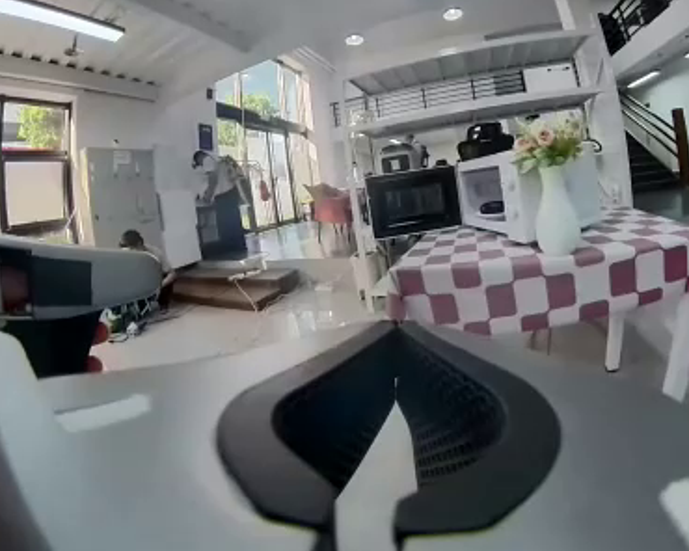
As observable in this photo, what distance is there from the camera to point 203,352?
6.975 ft

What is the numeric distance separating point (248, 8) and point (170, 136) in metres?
2.336

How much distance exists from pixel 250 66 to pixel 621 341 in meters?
3.998

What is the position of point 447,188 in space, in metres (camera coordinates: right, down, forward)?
(0.387, -0.316, 0.971)

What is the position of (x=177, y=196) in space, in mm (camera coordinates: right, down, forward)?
(-2369, -965, 3680)

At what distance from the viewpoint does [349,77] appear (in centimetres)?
176.2

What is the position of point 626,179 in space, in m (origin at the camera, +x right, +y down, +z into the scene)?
(1.862, -0.504, 1.219)

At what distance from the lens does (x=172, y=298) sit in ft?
11.122

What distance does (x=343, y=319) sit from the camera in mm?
2303

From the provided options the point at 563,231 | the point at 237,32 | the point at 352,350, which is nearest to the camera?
the point at 352,350

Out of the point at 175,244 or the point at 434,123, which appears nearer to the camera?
the point at 434,123

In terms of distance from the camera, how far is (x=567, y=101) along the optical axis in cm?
134.5

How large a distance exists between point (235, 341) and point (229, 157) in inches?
114.38

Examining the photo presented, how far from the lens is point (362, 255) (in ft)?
7.214

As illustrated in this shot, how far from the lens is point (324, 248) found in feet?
12.417

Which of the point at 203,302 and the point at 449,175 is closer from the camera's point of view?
the point at 449,175

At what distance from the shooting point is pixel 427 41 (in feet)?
11.791

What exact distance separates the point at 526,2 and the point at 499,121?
273.8cm

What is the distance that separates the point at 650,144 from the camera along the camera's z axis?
2.846 m

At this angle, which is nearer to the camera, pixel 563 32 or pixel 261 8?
pixel 563 32

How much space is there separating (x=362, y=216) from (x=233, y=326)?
1459mm

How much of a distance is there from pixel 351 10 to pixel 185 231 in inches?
138.02

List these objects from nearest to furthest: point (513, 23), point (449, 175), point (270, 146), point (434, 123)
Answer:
point (449, 175) < point (434, 123) < point (513, 23) < point (270, 146)
